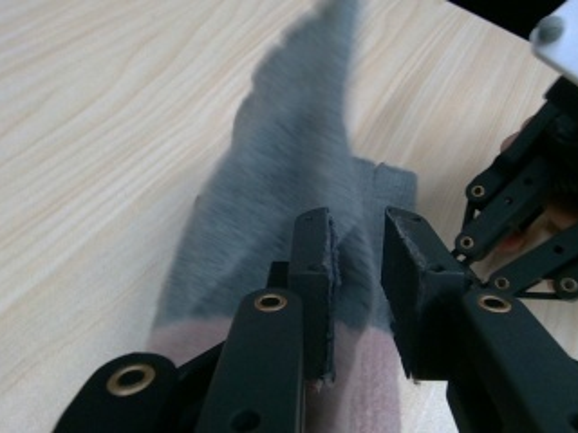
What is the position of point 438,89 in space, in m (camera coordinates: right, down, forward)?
(0.110, -0.094, 0.281)

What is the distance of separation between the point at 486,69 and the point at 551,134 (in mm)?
185

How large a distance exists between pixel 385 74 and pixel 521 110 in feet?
0.349

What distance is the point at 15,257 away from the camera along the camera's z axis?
0.178 metres

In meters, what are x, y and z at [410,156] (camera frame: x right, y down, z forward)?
(0.077, -0.038, 0.241)

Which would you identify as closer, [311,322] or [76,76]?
[311,322]

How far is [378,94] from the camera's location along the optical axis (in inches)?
10.59

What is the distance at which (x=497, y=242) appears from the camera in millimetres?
159

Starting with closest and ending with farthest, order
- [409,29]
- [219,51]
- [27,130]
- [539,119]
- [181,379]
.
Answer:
[181,379] < [539,119] < [27,130] < [219,51] < [409,29]

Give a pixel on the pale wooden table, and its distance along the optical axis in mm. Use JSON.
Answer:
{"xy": [56, 136], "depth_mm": 215}

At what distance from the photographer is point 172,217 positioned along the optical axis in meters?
0.198

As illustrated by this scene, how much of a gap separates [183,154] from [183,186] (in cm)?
2.2

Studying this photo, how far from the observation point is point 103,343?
0.163 m

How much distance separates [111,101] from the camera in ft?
0.763

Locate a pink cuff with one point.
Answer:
[194, 338]

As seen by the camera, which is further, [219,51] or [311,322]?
[219,51]

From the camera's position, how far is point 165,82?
0.810ft

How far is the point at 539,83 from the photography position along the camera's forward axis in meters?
0.300

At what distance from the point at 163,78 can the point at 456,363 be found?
0.236 metres
